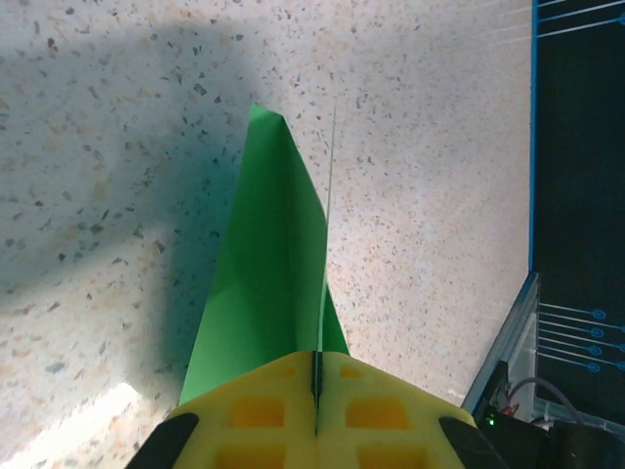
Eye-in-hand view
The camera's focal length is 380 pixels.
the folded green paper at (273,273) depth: 5.9 inches.
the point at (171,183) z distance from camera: 5.1 inches.
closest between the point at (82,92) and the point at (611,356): The point at (82,92).
